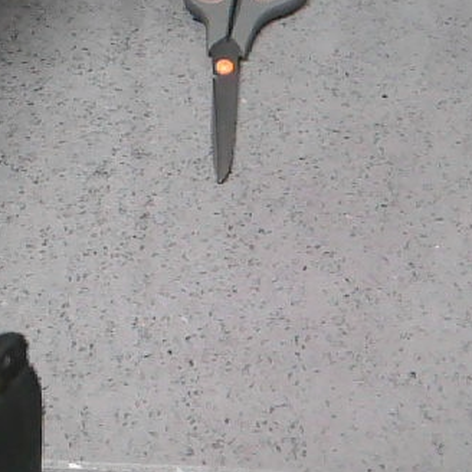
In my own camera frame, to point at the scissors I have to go up.
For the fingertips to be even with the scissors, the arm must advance 13.7 inches.
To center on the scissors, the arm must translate left.
